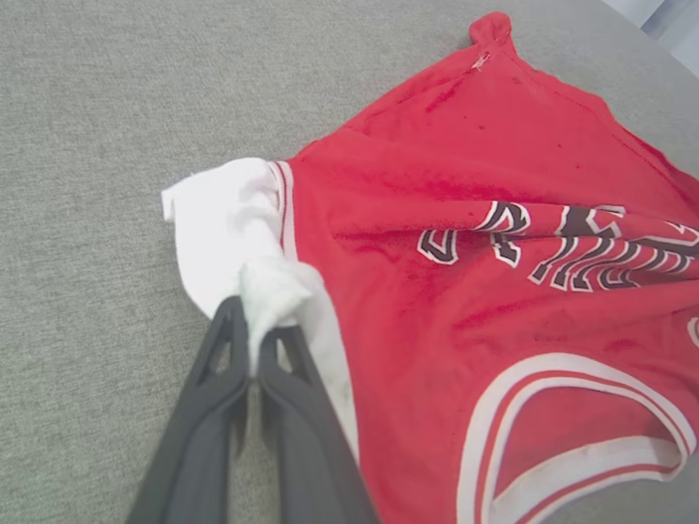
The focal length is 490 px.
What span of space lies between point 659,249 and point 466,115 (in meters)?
0.134

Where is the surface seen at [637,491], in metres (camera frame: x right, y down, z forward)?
(0.137, 0.110, 0.249)

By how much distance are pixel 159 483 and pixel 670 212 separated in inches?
15.17

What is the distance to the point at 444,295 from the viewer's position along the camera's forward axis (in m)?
0.233

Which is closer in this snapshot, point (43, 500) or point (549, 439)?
point (43, 500)

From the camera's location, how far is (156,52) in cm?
26.8

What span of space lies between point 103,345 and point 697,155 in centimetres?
47.5

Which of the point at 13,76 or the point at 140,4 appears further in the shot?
the point at 140,4

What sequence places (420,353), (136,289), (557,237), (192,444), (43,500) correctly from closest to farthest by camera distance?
(192,444), (43,500), (136,289), (420,353), (557,237)

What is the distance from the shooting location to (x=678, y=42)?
109.3 cm

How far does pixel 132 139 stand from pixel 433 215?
14.8 cm

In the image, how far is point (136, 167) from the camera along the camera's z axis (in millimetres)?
217

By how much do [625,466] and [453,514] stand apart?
100 mm

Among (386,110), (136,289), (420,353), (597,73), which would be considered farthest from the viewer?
(597,73)

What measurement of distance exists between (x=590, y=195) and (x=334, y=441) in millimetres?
279

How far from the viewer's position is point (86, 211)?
0.195m

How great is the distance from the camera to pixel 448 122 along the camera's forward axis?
1.050 ft

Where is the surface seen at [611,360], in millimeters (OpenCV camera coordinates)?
(130, 50, 263)

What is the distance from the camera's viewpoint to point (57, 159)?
203mm

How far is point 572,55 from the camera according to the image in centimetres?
46.8

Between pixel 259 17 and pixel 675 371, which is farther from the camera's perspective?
pixel 259 17

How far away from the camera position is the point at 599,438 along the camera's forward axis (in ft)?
0.784

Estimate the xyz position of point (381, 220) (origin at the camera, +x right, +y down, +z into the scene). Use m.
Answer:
(0.014, -0.019, 0.226)
